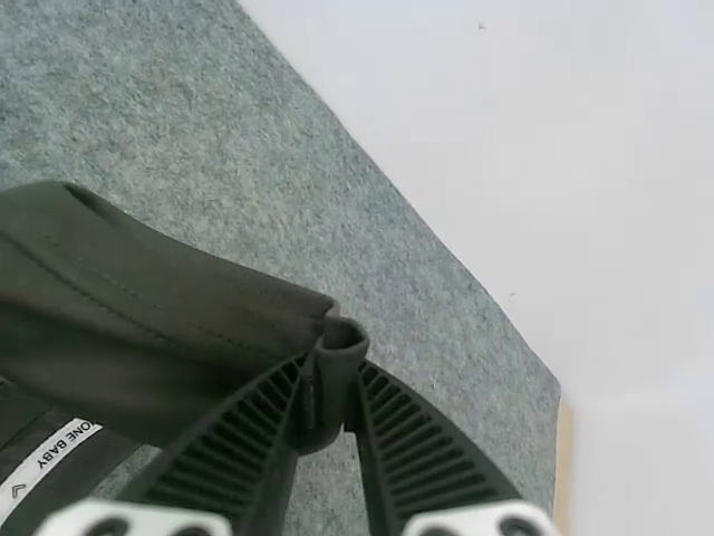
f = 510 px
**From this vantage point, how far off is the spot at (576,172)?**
~35.4 centimetres.

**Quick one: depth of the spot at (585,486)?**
~49.2 centimetres.

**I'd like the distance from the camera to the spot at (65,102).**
~25.0 centimetres.

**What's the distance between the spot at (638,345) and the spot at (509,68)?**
~28.2 centimetres.

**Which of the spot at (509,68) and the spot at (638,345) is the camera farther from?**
The spot at (638,345).

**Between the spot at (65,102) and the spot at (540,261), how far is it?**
~35.5 centimetres.

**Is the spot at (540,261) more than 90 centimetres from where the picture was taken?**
No.

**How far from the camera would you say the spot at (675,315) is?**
~41.1 centimetres.

